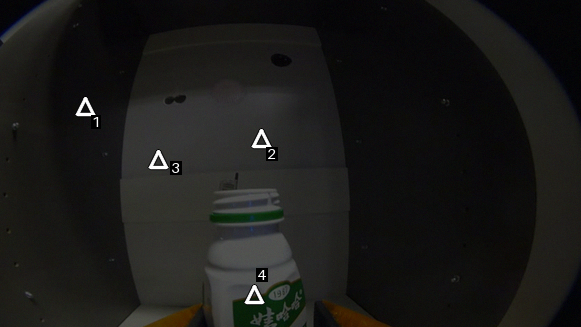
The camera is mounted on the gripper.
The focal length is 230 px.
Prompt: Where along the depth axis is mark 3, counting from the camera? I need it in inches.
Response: 12 inches

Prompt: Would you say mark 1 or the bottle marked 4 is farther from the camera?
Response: Mark 1

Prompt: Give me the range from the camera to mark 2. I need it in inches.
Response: 13 inches

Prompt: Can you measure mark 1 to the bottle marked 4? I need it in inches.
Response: 12 inches

